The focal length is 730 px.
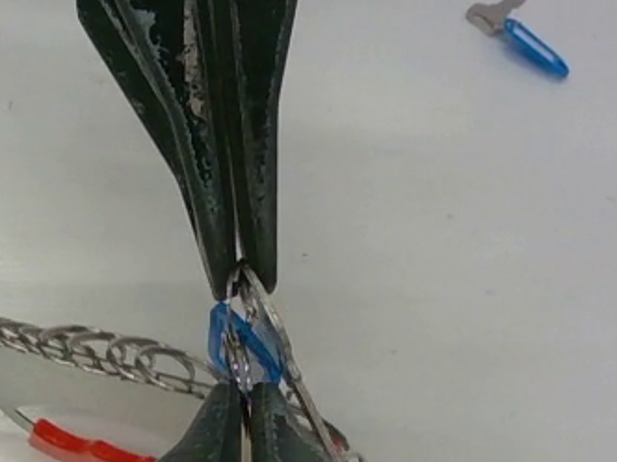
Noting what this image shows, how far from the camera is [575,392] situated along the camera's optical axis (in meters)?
0.324

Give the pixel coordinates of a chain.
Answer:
(62,353)

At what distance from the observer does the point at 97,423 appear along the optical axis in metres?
0.253

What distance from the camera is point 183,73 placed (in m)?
0.124

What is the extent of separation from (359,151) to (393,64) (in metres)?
0.068

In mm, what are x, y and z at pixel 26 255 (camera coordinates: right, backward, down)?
(-114, -288, 10)

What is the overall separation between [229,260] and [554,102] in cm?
33.2

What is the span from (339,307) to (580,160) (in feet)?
0.575

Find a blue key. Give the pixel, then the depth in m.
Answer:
(235,346), 0.143 m

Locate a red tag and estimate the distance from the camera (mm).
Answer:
(90,448), 242 mm

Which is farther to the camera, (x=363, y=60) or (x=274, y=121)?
(x=363, y=60)

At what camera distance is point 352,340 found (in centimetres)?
30.7

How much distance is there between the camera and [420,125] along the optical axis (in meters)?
0.387

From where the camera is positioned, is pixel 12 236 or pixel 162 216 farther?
pixel 162 216

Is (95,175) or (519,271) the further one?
(519,271)

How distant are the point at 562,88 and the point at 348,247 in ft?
0.602

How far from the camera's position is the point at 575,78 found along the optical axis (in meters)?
0.441

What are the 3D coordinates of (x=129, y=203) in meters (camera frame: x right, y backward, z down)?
(-0.078, -0.314, -0.012)

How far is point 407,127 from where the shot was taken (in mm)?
384

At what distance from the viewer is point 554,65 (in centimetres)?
43.2
